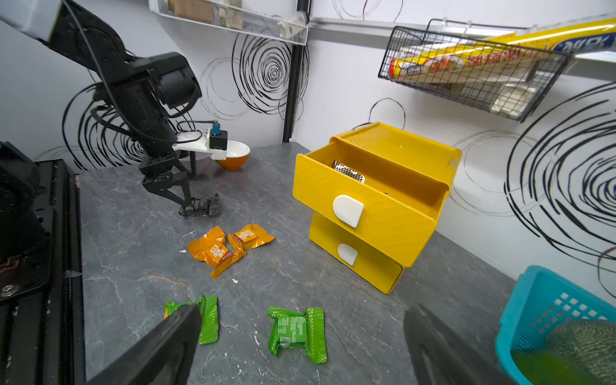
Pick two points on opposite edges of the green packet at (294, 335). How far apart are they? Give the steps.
Actual size ≈ 8.0 cm
Endpoints: (270, 335), (324, 335)
Apparent size = 324 - 270 = 54 px
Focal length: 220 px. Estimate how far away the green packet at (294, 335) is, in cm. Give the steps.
Depth = focal length × actual size / apparent size = 220 × 8.0 / 54 = 32.6 cm
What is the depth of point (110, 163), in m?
0.627
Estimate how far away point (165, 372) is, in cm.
7.8
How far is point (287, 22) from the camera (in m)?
0.675
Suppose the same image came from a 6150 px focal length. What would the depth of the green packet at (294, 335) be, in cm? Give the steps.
Depth = focal length × actual size / apparent size = 6150 × 8.0 / 54 = 911.1 cm
